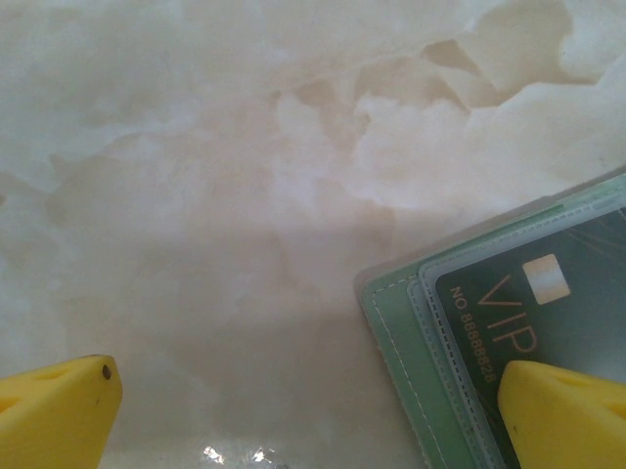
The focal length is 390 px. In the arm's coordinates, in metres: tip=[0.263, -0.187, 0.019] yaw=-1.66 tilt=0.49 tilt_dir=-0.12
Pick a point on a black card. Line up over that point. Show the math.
Black card: at (548, 313)
Going straight down, the gripper lands at: (309, 366)
Offset right in the picture ≈ 0.060 m
Offset up in the picture ≈ 0.016 m
Picture right, in the arm's axes = (cos(yaw), sin(yaw)) = (cos(-1.66), sin(-1.66)) = (-0.089, -0.996)
Picture up, in the arm's axes = (-sin(yaw), cos(yaw)) = (0.996, -0.089)
Move = offset right × picture right + offset up × picture up = 0.060 × (-0.089, -0.996) + 0.016 × (0.996, -0.089) = (0.011, -0.061) m
New position = tip + move = (0.263, -0.187) + (0.011, -0.061) = (0.274, -0.248) m
Length of the move = √(0.011² + (-0.061)²) = 0.062 m
Lined up to begin with (within 0.02 m)? 0.062 ≥ 0.02, so no
